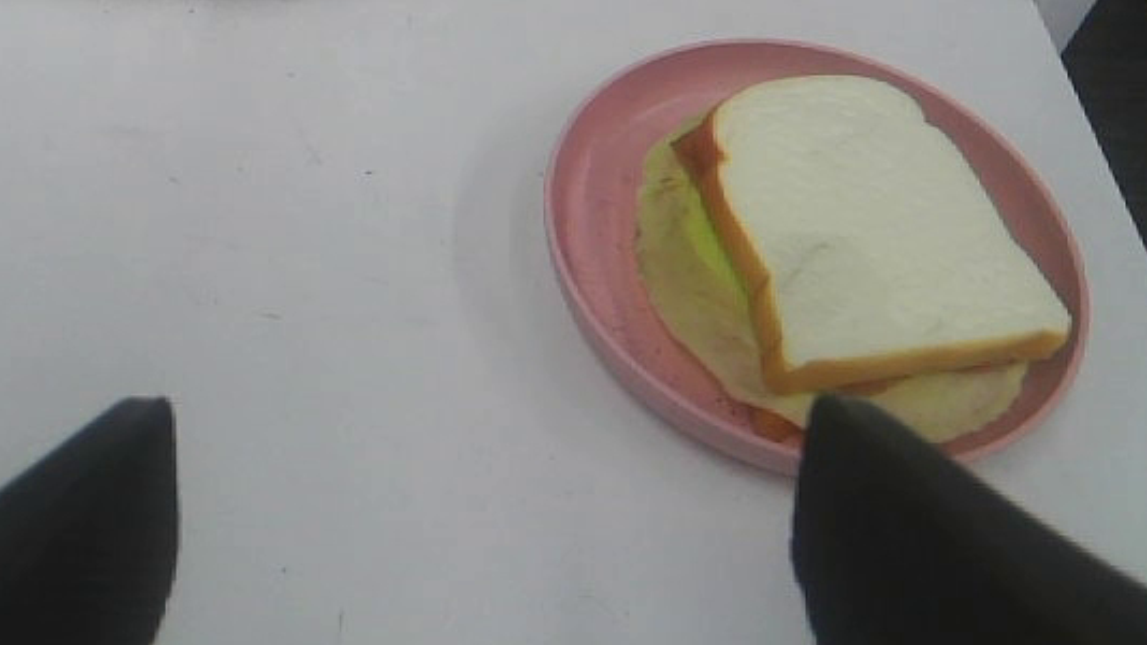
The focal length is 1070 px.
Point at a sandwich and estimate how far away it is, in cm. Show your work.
Position in the image: (823, 246)
Edges: (722, 104), (948, 440)
Size in pixels = √((948 − 722)² + (440 − 104)²) = 405 px
Physical size ≈ 14.8 cm
Distance from the camera = focal length × physical size / size in pixels = 1070 × 14.8 / 405 = 39.1 cm
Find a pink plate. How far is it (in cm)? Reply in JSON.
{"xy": [671, 87], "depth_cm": 47.9}
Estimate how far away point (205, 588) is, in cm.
34.7
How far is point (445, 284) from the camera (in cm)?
42.7
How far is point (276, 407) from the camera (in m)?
0.389
